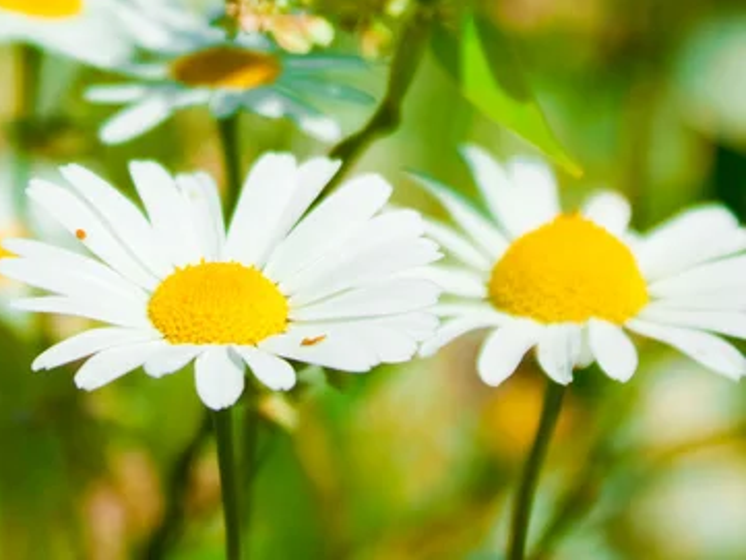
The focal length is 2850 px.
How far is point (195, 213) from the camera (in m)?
0.288
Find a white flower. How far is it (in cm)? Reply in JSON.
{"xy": [230, 275], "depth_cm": 27.3}
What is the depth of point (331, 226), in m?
0.279
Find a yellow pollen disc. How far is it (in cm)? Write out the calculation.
Location: (569, 275)
Edge pixels: (492, 271), (643, 277)
Size in the image = √((643 - 492)² + (277 - 271)²) = 151 px
True size ≈ 1.5 cm
Distance = focal length × true size / size in the image = 2850 × 1.5 / 151 = 28.3 cm
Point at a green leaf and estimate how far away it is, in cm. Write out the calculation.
Location: (496, 83)
Edge pixels: (441, 25), (575, 174)
Size in the image = √((575 - 441)² + (174 - 25)²) = 200 px
True size ≈ 2.1 cm
Distance = focal length × true size / size in the image = 2850 × 2.1 / 200 = 29.9 cm
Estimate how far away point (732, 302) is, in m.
0.282
